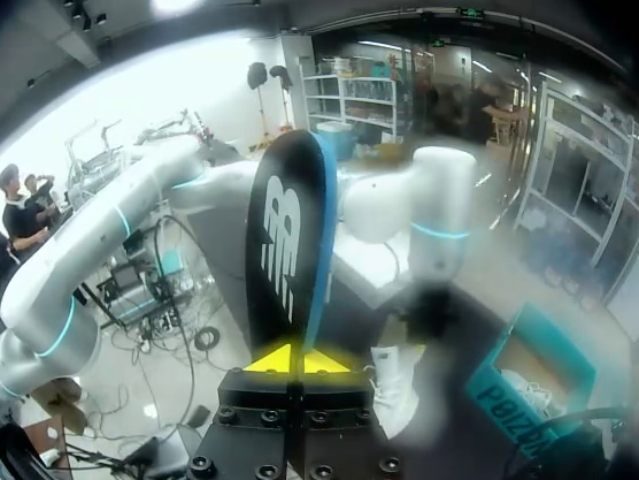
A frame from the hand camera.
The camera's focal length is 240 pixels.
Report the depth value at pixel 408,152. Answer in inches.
Around 136.8 in.
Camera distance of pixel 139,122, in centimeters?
About 273.6 cm.
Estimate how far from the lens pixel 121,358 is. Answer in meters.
The camera is 1.284 m from pixel 121,358.
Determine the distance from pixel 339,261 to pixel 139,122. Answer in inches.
Approximately 157.1 in.
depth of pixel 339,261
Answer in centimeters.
It's about 80.6 cm away.
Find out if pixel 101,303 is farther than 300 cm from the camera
No
